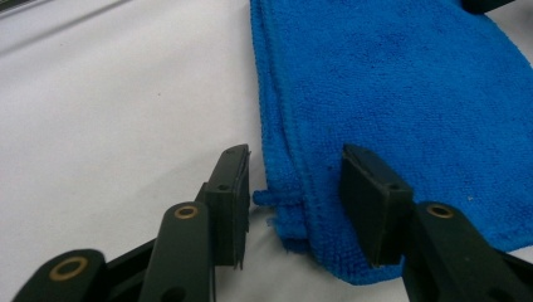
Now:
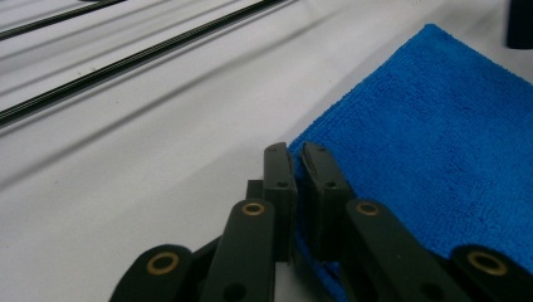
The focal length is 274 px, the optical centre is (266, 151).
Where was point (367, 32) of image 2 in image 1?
out of view
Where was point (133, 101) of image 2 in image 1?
out of view
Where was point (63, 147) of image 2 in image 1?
[64, 24]
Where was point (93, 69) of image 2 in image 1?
out of view
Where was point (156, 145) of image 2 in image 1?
[139, 24]
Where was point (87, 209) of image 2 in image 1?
[87, 64]
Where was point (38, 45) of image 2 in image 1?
out of view
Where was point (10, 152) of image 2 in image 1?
[21, 27]
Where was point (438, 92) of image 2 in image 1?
out of view
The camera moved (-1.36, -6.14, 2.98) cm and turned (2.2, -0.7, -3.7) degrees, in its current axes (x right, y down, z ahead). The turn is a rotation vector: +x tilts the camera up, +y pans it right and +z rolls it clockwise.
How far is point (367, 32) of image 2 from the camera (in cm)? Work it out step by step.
Same point in image 1: out of view, so can't triangulate
Depth by eye ≈ 16.6 cm
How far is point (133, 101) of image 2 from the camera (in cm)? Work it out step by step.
Same point in image 1: out of view, so can't triangulate
Depth by eye ≈ 12.0 cm
